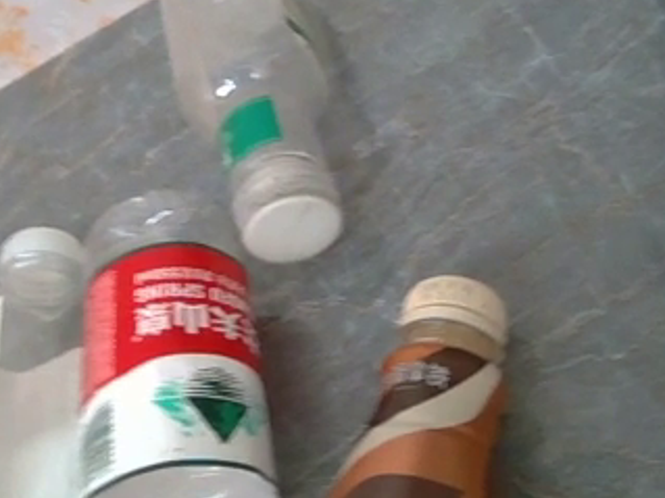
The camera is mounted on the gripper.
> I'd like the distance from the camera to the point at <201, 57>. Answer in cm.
34.9 centimeters
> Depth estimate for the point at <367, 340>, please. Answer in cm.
29.9 centimeters
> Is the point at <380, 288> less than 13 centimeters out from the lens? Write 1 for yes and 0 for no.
0
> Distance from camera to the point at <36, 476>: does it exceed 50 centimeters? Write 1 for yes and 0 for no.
0
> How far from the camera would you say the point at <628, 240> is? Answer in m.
0.273 meters
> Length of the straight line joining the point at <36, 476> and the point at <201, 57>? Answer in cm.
19.3 centimeters
